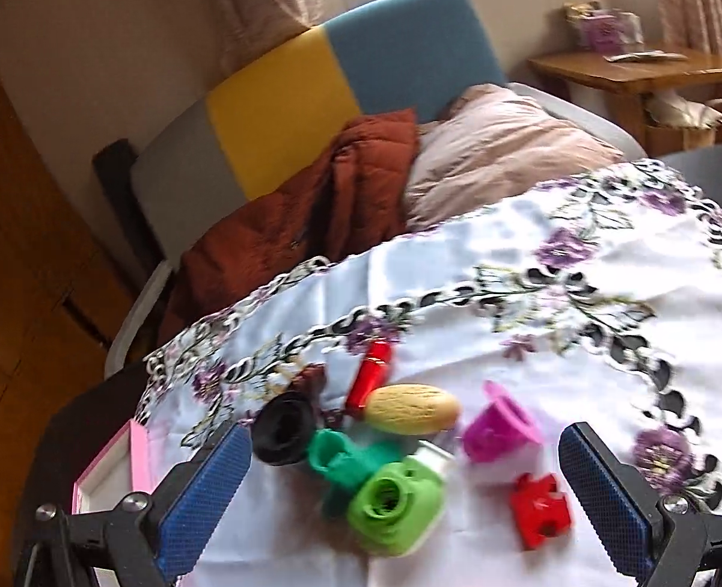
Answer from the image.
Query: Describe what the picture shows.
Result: A gripper reaches over a group of small colourful objects on a white cloth with purple flowers, with a chair holding a rust-coloured jacket and a pale pink padded item behind it.
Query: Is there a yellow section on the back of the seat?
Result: Yes, there is.
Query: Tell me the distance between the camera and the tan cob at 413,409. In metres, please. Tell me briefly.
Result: 0.252 m or so.
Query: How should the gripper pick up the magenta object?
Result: Close the fingers gently around its sides and lift it straight up so it doesn't knock the things nearby.
